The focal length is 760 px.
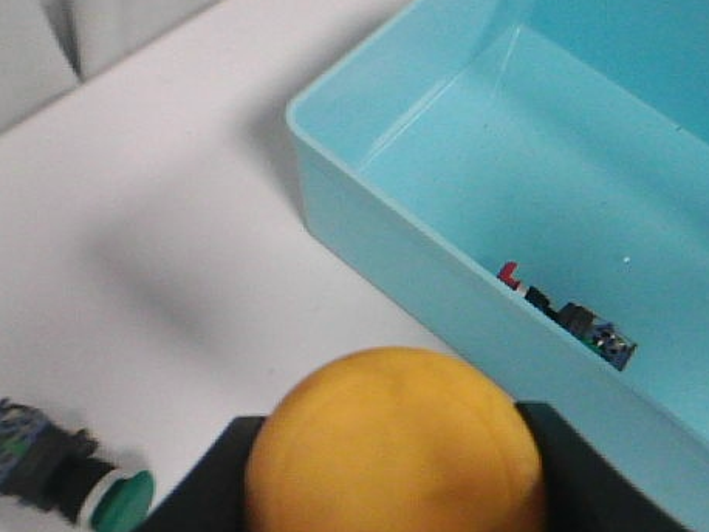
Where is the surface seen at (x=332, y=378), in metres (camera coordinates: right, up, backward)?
(-0.003, -0.015, -0.099)

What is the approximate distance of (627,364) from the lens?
1.341 ft

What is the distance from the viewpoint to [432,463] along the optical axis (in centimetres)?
9.2

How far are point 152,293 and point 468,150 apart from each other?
200 mm

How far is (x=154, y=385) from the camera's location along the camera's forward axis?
0.392 m

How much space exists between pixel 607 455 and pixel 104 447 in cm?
24.0

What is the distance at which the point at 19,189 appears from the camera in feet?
1.417

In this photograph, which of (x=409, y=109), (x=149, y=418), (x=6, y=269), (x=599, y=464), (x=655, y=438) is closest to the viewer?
(x=599, y=464)

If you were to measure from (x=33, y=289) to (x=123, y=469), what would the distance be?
107mm

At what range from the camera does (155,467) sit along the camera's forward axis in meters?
0.375

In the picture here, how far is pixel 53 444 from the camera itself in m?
0.347

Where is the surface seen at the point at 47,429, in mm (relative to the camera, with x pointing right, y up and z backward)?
(-134, -71, -350)

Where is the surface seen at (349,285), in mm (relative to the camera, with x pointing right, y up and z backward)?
(-3, -11, -419)

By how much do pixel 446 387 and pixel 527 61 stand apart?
0.432 metres

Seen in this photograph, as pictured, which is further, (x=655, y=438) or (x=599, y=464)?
(x=655, y=438)

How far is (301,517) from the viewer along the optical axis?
89 mm

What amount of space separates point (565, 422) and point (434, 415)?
21 mm

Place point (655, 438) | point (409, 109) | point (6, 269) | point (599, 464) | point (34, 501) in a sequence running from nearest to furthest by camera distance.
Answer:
point (599, 464) < point (655, 438) < point (34, 501) < point (6, 269) < point (409, 109)

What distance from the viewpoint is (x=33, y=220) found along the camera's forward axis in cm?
42.5

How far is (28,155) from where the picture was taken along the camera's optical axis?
1.446ft

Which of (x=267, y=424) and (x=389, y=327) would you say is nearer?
(x=267, y=424)

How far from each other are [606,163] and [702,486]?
0.218 m
